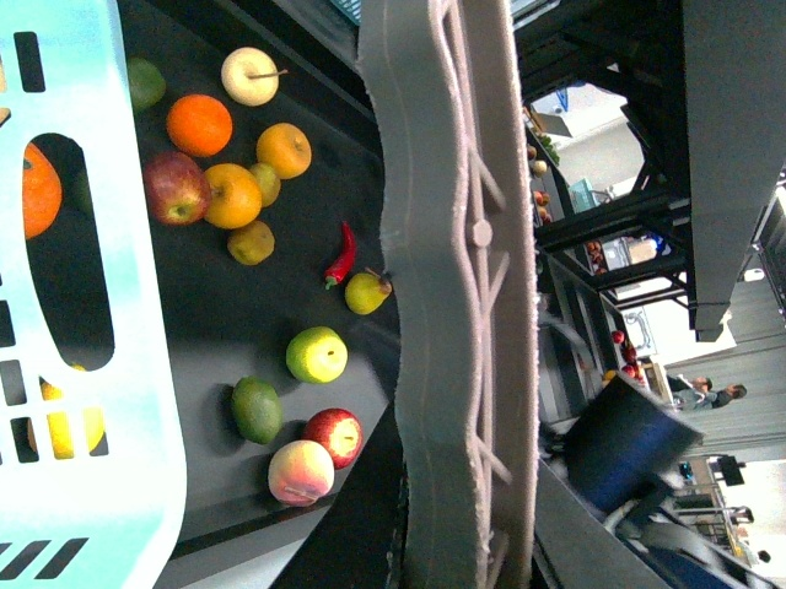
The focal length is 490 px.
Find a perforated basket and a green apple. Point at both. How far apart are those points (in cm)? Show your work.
Perforated basket: at (89, 520), depth ≈ 22.1 cm
Green apple: at (317, 352), depth ≈ 61.8 cm
Gap in the image plane ≈ 5.6 cm
Depth gap = 61.8 − 22.1 = 39.7 cm
Straight-line distance = √(gap in the image plane² + depth gap²) = √(5.6² + 39.7²) = 40.1 cm
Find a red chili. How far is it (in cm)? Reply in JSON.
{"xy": [337, 273], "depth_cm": 76.7}
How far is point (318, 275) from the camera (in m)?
0.76
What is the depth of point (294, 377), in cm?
64.7
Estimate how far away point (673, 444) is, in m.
0.27
